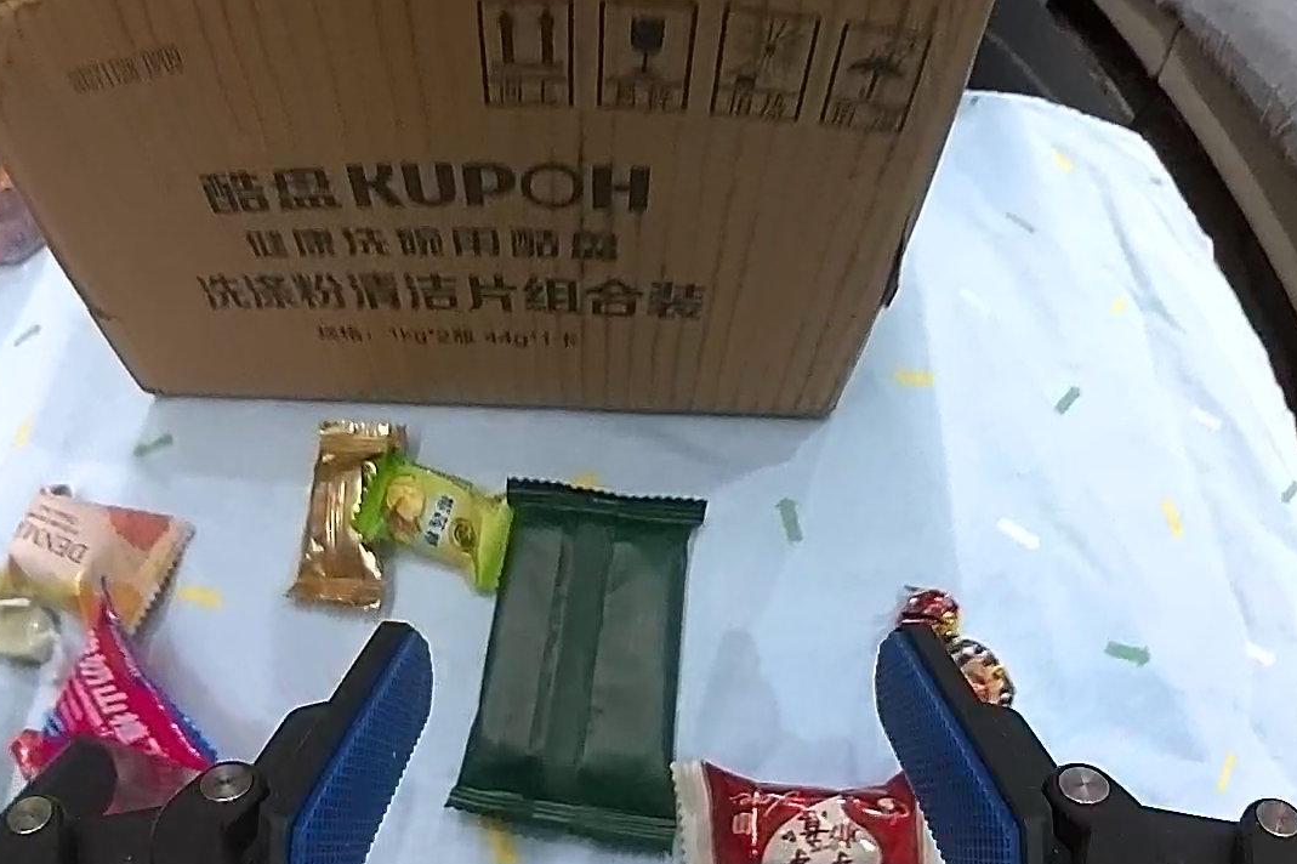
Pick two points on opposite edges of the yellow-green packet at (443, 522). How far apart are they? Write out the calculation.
Actual span ≈ 4.1 cm
Opposite edges: (365, 488), (505, 550)
Span in the image = √((505 − 365)² + (550 − 488)²) = 153 px
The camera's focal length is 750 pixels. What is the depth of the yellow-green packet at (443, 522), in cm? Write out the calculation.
Depth = focal length × actual span ÷ span in the image = 750 × 4.1 ÷ 153 = 20.1 cm
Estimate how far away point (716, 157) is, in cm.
14.2
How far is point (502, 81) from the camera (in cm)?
12.6
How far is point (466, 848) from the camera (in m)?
0.155
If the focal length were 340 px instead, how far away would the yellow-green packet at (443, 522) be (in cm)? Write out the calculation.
Depth = focal length × actual span ÷ span in the image = 340 × 4.1 ÷ 153 = 9.1 cm
